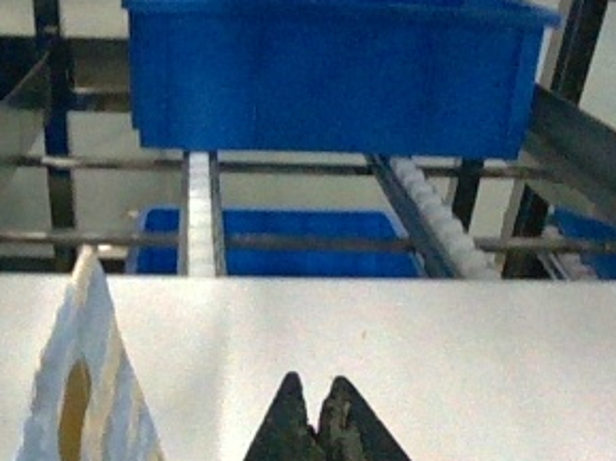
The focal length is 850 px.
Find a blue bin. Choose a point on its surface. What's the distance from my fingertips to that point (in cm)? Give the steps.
Where the fingertips would meet: pixel (315, 397), depth: about 10.1 cm
Blue bin: pixel (248, 62), depth: about 90.8 cm
Forward = object depth - fingertip depth = 90.8 - 10.1 = 80.7 cm
Right of the fingertips: about 0.0 cm
Down from the fingertips: about -17.5 cm
Straight-line distance = sqrt(forward^2 + right^2 + down^2) = sqrt(80.7^2 + 0.0^2 + (-17.5)^2) = 82.6 cm
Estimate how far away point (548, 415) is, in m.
0.456
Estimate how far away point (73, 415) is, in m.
0.263
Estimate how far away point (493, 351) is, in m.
0.499
